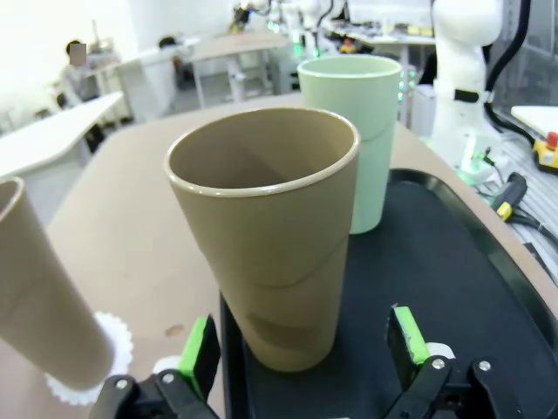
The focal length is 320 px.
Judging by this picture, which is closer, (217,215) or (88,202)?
(217,215)

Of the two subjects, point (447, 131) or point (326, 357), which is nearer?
point (326, 357)

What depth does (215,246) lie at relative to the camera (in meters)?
0.123

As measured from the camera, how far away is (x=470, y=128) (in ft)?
1.869

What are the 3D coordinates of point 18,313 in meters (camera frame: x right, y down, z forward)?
(-0.151, 0.058, 0.134)

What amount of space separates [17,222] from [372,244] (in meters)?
0.286

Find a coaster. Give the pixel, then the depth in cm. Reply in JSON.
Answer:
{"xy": [117, 336], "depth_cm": 24.2}

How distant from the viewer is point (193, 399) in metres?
0.078

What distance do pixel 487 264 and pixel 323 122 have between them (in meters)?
0.222

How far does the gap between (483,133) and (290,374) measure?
64.9cm

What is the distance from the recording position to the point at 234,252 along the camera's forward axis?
12.0 cm

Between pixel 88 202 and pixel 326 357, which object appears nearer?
pixel 326 357

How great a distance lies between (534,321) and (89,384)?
0.371 metres

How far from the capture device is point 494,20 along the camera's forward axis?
389 millimetres

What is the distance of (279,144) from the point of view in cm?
17.6

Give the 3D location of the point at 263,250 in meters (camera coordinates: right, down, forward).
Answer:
(-0.005, 0.013, 0.116)

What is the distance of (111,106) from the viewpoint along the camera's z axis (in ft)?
3.295

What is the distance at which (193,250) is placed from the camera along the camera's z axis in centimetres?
32.3
